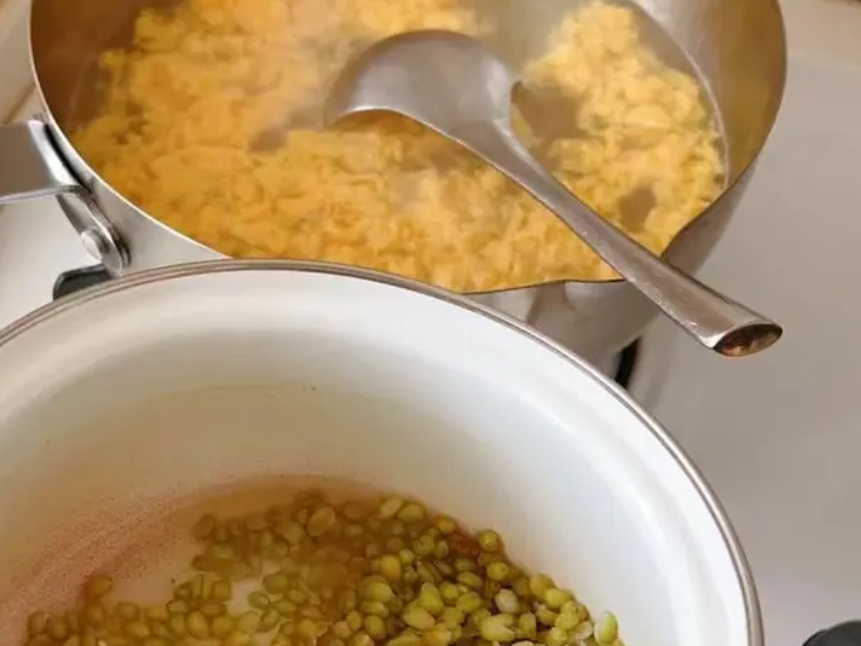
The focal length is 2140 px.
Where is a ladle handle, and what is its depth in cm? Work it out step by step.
Pixel: (636, 261)
Edges: (465, 133), (761, 350)
Apparent span = √((761 − 465)² + (350 − 133)²) = 367 px
Physical span ≈ 9.7 cm
Distance = focal length × physical span ÷ apparent span = 2140 × 9.7 ÷ 367 = 56.6 cm
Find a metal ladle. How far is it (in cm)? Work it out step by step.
Pixel: (488, 133)
Edges: (372, 47), (757, 351)
Apparent span = √((757 − 372)² + (351 − 47)²) = 491 px
Physical span ≈ 15.1 cm
Distance = focal length × physical span ÷ apparent span = 2140 × 15.1 ÷ 491 = 65.8 cm
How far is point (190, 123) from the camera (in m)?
0.674
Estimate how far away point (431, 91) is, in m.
0.668
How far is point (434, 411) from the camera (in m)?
0.552
